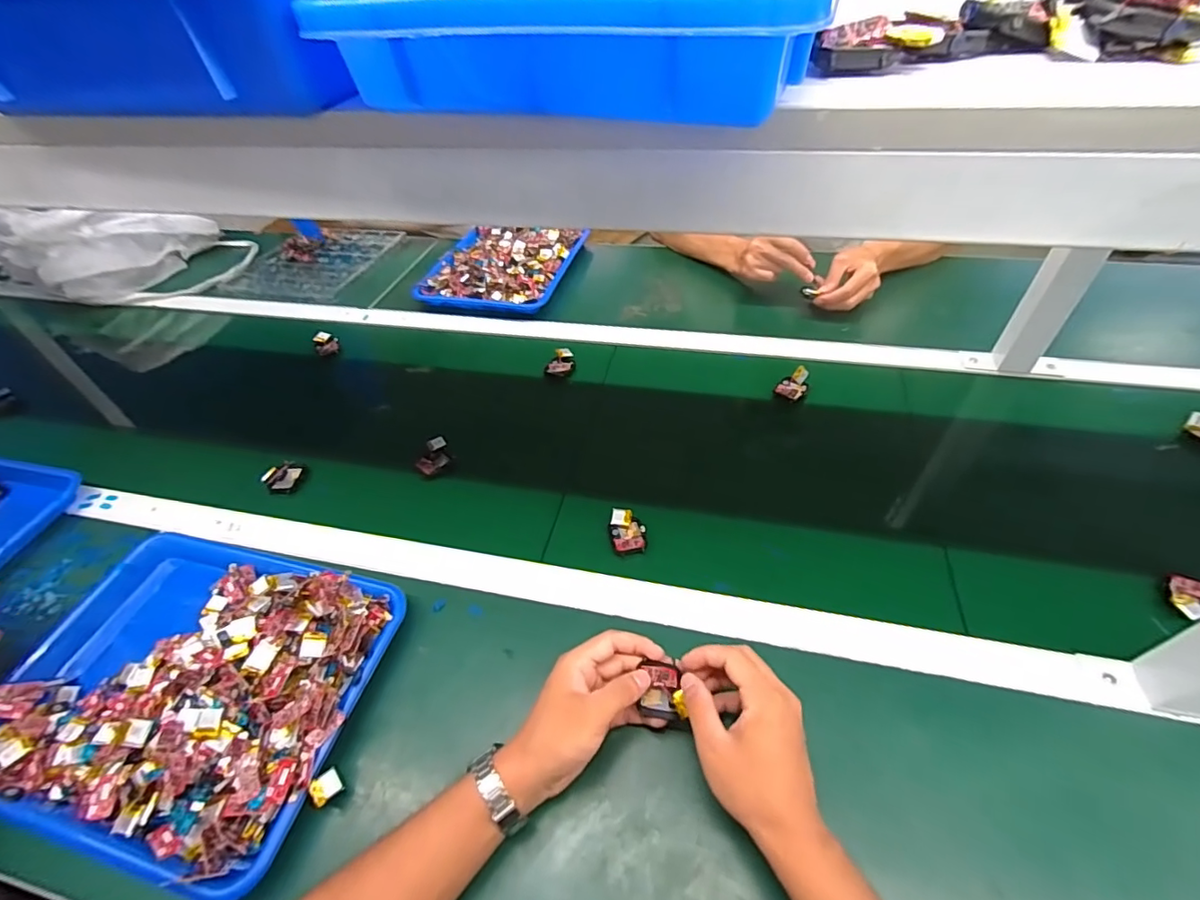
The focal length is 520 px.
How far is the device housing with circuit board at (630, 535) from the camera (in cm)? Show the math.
Endpoints: (625, 508), (625, 555)
Real span ≈ 5.2 cm
Span in the image = 555 − 508 = 47 px
Depth = focal length × real span / span in the image = 520 × 5.2 / 47 = 57.5 cm
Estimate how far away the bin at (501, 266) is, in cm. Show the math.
Endpoints: (413, 297), (588, 232)
Real span ≈ 34.9 cm
Span in the image = √((588 − 413)² + (297 − 232)²) = 187 px
Depth = focal length × real span / span in the image = 520 × 34.9 / 187 = 97.0 cm
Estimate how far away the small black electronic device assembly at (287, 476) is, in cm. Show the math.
Endpoints: (260, 478), (305, 478)
Real span ≈ 5.8 cm
Span in the image = 305 − 260 = 45 px
Depth = focal length × real span / span in the image = 520 × 5.8 / 45 = 67.0 cm
